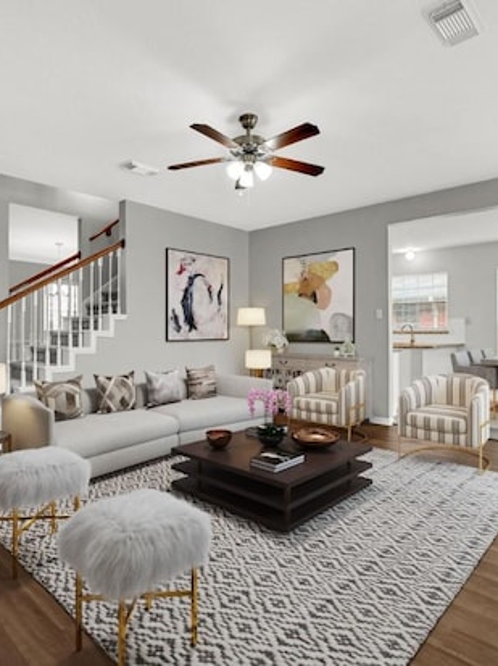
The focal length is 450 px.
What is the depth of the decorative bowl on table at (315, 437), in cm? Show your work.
Edges: (292, 438), (338, 438)
True size ≈ 35.0 cm
Size in the image = 338 - 292 = 46 px
Distance = focal length × true size / size in the image = 450 × 35.0 / 46 = 342.4 cm
